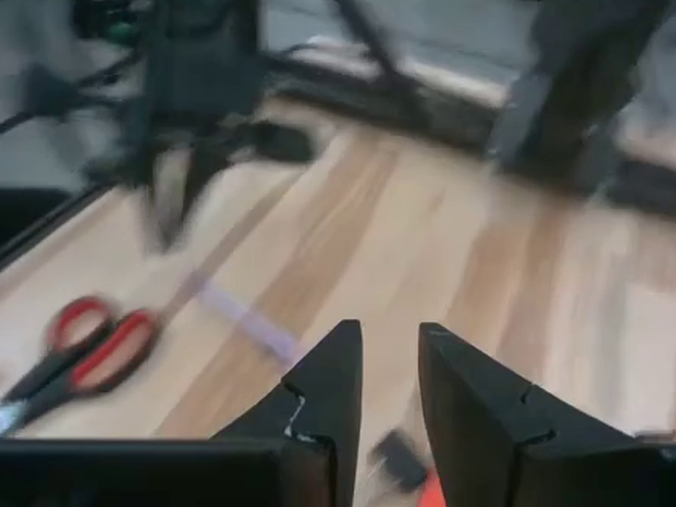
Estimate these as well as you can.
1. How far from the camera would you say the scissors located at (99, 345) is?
33.0 cm.
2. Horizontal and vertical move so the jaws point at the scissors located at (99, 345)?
Left 17.4 cm; down 11.8 cm.
